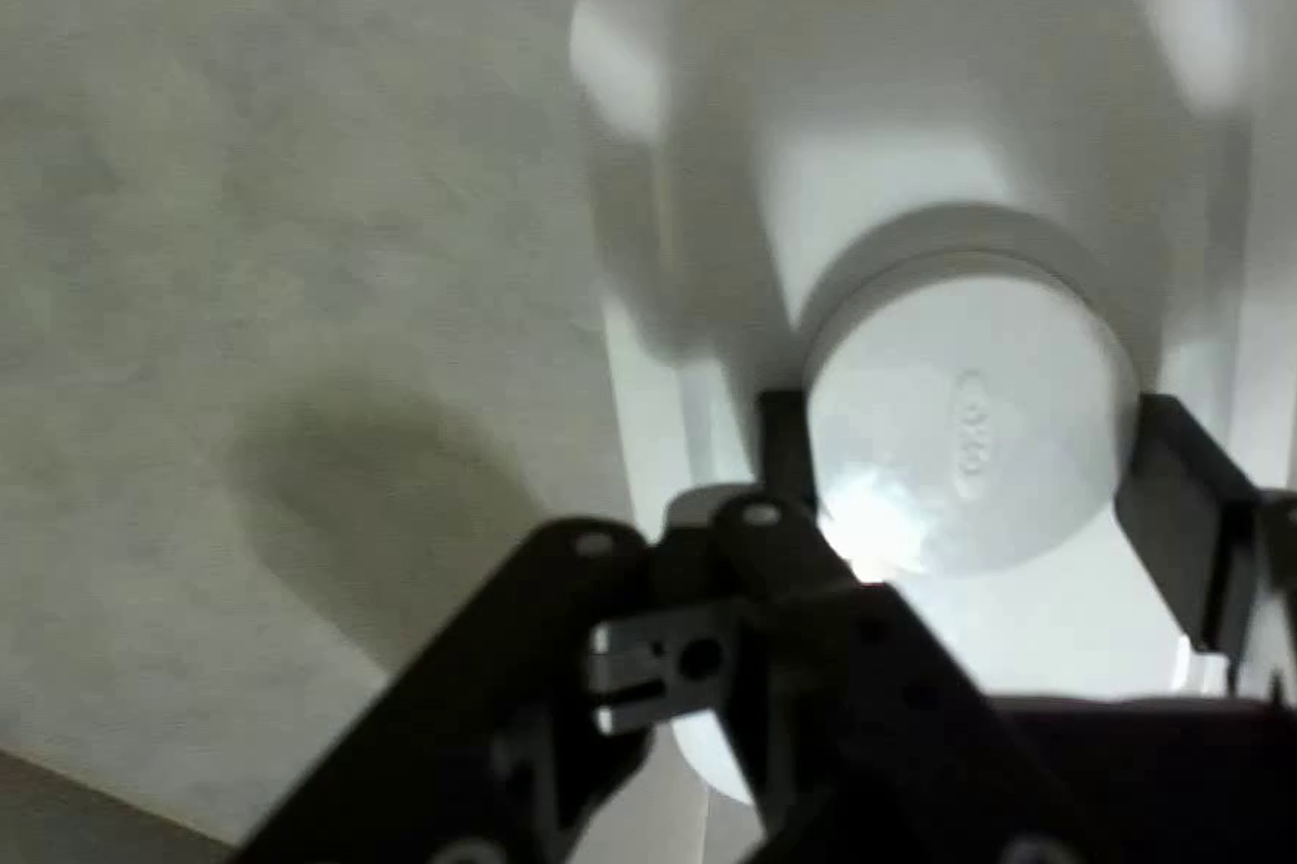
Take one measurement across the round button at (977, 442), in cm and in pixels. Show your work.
True span ≈ 4.9 cm
Endpoints: (956, 251), (992, 569)
Span in the image = √((992 - 956)² + (569 - 251)²) = 320 px
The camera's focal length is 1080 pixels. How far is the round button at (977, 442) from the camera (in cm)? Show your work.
Distance from the camera = focal length × true span / span in the image = 1080 × 4.9 / 320 = 16.5 cm
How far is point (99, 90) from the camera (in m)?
0.376
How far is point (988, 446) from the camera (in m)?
0.158
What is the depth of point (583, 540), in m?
0.115
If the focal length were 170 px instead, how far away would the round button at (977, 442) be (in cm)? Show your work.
Distance from the camera = focal length × true span / span in the image = 170 × 4.9 / 320 = 2.6 cm
